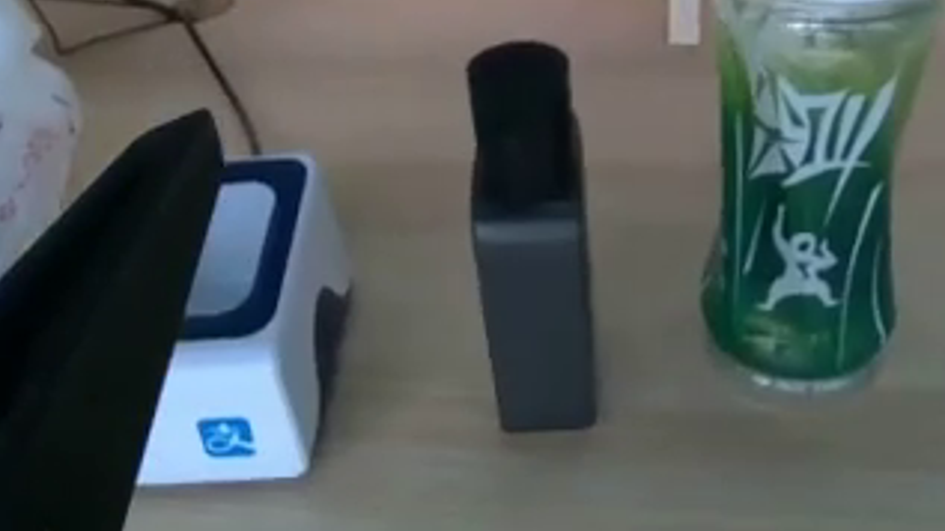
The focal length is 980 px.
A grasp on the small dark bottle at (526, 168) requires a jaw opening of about 3.3 centimeters.
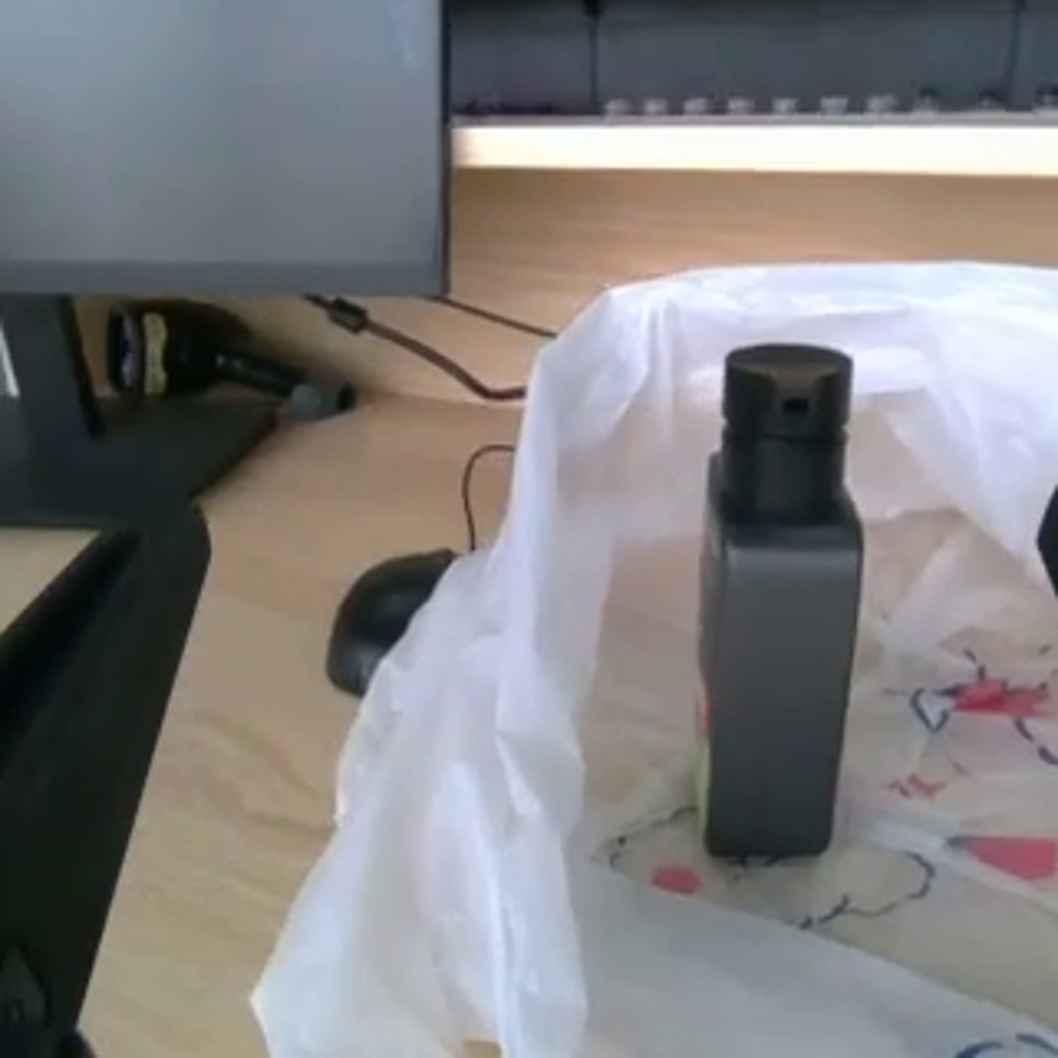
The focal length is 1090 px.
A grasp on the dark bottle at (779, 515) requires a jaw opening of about 3.8 centimeters.
